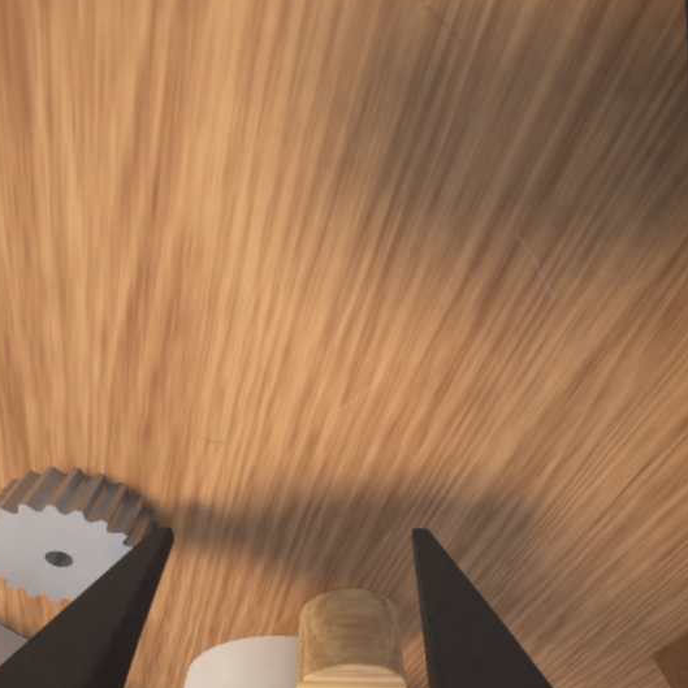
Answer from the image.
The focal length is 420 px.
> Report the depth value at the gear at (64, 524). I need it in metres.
Roughly 0.101 metres.
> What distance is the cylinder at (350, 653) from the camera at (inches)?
Somewhere near 4.8 inches.
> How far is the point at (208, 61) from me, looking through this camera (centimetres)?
6.7 centimetres, roughly.
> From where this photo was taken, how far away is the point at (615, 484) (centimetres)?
Its depth is about 11.8 centimetres.
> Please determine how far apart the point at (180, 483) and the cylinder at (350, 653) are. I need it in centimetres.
roughly 7.1 centimetres
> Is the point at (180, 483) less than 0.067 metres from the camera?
No.
